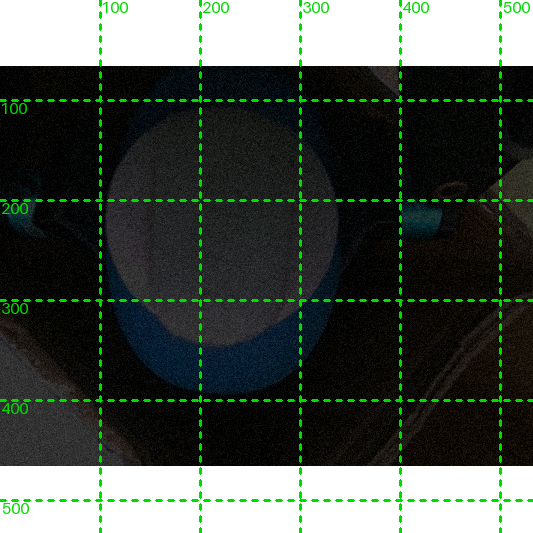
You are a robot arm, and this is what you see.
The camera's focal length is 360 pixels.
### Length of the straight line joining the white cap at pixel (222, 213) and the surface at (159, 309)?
0.021 metres

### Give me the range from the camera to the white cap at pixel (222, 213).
0.065 metres

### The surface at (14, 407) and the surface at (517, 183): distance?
0.378 metres

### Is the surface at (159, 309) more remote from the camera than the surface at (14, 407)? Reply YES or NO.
NO

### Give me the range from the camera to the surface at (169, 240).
0.065 metres

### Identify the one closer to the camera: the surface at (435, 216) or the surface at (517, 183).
the surface at (435, 216)

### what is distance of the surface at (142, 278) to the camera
0.066 metres

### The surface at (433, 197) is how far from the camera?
0.071 metres

